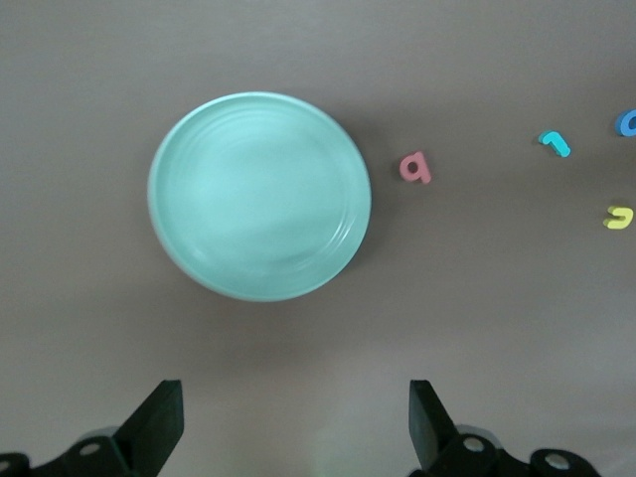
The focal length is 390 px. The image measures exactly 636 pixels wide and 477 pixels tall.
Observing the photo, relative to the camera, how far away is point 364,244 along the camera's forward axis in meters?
0.397

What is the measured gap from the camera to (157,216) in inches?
13.49

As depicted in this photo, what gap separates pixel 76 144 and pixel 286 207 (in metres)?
0.195

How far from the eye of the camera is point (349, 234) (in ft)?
1.216

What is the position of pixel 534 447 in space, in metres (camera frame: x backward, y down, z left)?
(-0.538, 0.289, -0.301)

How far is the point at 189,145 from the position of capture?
33.4cm

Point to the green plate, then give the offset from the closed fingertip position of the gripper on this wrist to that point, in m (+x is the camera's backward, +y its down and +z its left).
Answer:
[259, 196], offset (-0.199, -0.106, 0.047)

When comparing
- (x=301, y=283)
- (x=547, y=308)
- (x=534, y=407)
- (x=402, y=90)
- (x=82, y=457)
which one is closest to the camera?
(x=82, y=457)

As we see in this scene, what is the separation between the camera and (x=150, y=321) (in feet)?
1.371

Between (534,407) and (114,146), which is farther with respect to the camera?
(534,407)

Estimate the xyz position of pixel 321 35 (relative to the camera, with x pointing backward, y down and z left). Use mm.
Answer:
(-318, -172, 0)

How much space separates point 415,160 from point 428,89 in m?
0.062

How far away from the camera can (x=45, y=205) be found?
1.179 ft

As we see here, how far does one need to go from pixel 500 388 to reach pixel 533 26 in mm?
409

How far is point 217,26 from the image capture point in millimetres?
310

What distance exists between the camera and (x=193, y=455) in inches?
19.87

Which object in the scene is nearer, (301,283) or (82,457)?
(82,457)

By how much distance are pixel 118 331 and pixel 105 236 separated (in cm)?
11.4
